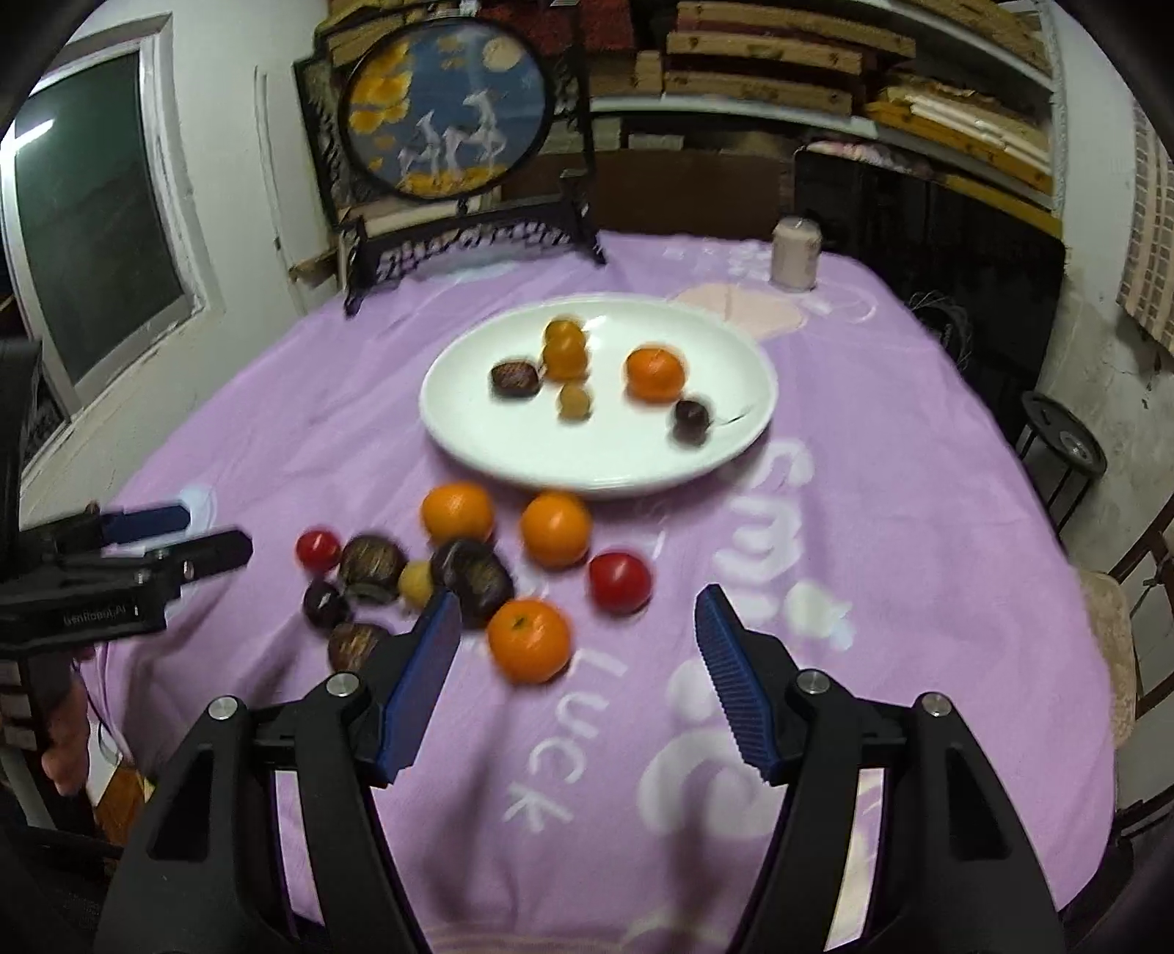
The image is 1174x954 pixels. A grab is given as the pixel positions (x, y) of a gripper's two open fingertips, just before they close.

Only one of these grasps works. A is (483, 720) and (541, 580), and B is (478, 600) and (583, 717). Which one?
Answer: A

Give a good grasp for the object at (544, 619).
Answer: [[473, 672], [593, 626]]

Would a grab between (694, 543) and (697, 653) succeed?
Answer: No

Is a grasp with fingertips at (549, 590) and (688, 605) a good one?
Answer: Yes

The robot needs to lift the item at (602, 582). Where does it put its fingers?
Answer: [[619, 652], [625, 542]]

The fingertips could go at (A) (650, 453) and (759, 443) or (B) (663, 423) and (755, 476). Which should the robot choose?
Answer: B

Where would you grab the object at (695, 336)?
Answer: [[655, 418], [776, 470]]

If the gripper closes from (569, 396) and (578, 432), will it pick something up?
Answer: Yes

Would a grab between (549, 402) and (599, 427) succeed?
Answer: Yes

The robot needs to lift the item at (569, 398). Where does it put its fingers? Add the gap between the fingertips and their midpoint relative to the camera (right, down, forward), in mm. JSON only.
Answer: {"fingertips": [[543, 410], [610, 414]], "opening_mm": 48, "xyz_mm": [-4, -46, 313]}

